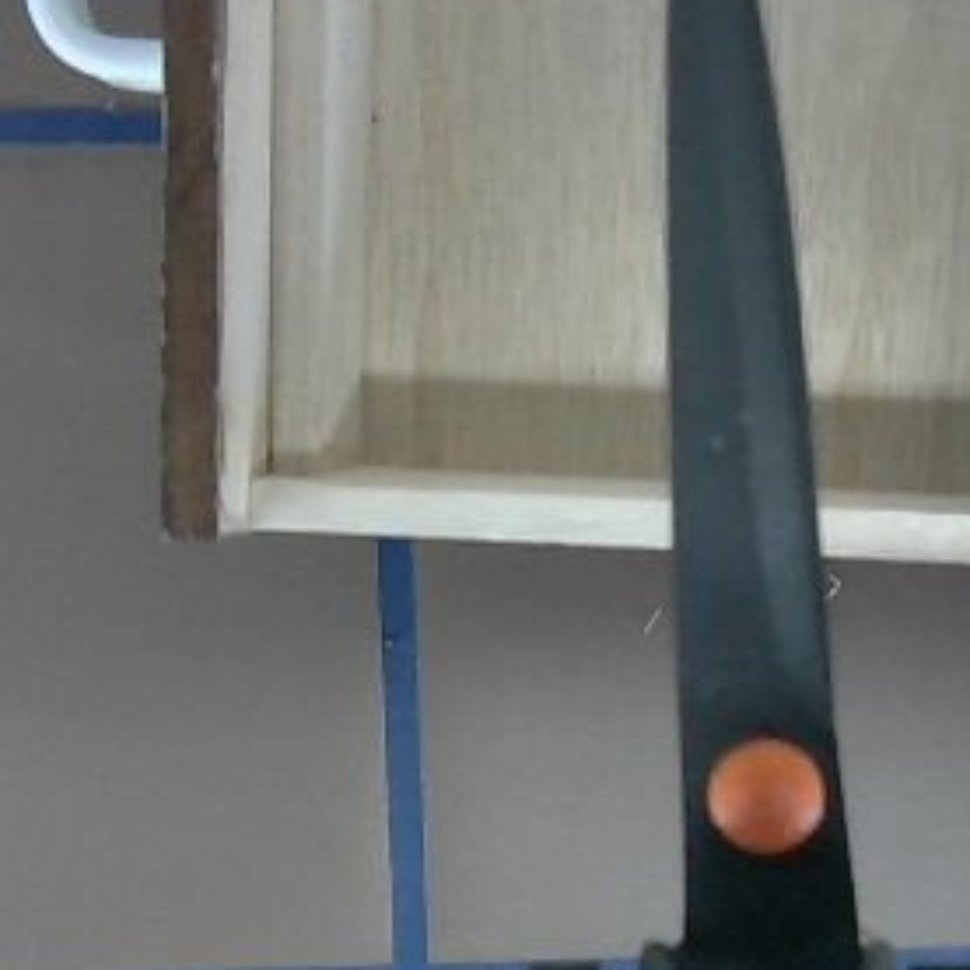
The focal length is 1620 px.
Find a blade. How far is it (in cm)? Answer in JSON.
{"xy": [775, 915], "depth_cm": 14.0}
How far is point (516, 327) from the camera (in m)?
0.328
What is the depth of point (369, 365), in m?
0.328
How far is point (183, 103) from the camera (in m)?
0.268
